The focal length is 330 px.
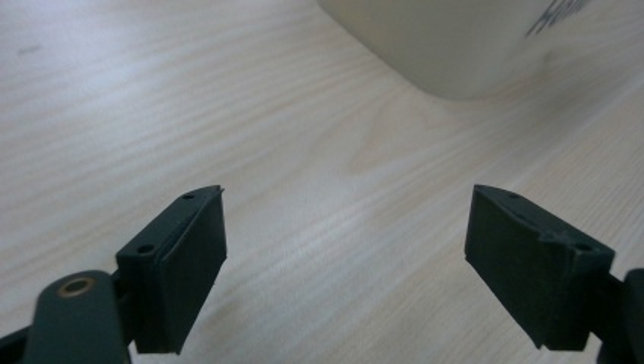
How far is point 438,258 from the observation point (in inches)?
5.44

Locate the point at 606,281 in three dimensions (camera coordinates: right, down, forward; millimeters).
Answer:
(54, 19, 62)

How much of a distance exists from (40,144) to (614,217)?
273 mm

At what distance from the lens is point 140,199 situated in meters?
0.13

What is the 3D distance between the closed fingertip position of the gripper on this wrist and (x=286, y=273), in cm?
3.8

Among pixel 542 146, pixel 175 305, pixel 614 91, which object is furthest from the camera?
pixel 614 91

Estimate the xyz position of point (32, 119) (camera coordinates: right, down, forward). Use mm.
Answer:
(-132, -29, 149)

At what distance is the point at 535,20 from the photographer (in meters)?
0.17

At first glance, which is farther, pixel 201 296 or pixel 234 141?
pixel 234 141

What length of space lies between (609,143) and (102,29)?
0.31 meters

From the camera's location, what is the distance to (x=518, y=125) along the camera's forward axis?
0.637ft

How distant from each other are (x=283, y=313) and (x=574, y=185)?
0.16 metres

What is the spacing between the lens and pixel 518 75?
223 millimetres

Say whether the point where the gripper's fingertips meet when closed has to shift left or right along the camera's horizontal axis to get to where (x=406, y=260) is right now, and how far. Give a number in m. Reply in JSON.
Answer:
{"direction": "right", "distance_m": 0.025}

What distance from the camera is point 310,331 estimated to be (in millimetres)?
116

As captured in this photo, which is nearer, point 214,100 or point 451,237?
point 451,237

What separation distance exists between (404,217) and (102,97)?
0.514 ft

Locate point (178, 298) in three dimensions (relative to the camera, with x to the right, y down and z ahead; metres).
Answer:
(-0.030, 0.024, 0.069)

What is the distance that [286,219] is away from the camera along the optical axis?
13.9 centimetres

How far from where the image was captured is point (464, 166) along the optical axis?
6.68 inches

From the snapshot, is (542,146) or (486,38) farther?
(542,146)

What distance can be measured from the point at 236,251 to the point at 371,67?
139 mm

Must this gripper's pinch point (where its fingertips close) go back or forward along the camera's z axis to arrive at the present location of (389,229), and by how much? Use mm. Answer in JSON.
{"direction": "forward", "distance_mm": 29}

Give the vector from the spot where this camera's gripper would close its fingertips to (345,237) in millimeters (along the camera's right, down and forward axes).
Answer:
(0, 15, 24)

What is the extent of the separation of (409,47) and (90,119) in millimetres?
169

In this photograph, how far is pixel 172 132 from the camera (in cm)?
15.5

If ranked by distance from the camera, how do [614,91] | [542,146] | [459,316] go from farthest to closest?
[614,91] → [542,146] → [459,316]
